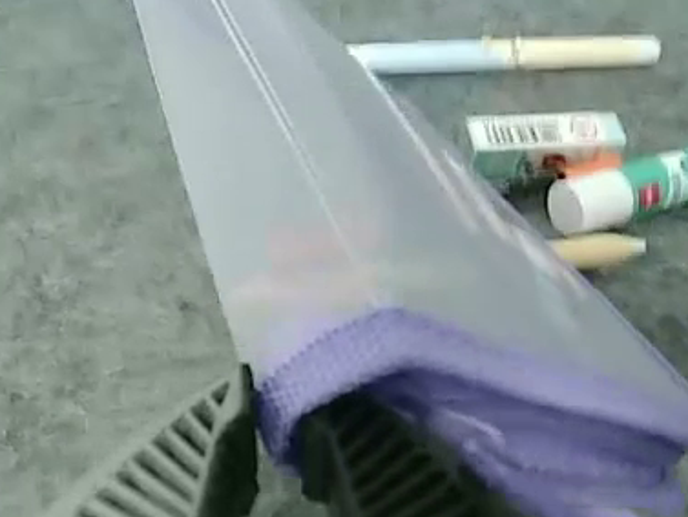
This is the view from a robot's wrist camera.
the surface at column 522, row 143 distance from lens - 11.7 inches
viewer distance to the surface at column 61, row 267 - 10.4 inches
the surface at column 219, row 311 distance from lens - 10.2 inches
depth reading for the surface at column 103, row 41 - 13.4 inches
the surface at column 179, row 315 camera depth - 10.0 inches
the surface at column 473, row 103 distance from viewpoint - 13.2 inches
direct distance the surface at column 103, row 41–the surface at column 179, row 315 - 5.7 inches
